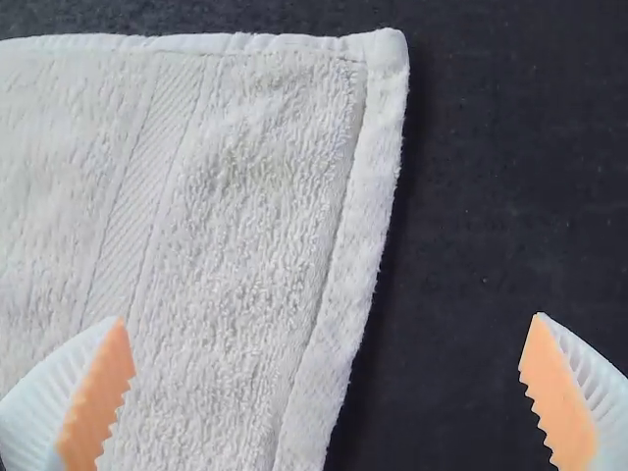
The depth of the surface at (375, 154) is 157 mm.
In camera coordinates, the surface at (267, 228) has a depth of 158 mm.
The surface at (587, 210) is at a depth of 146 mm.
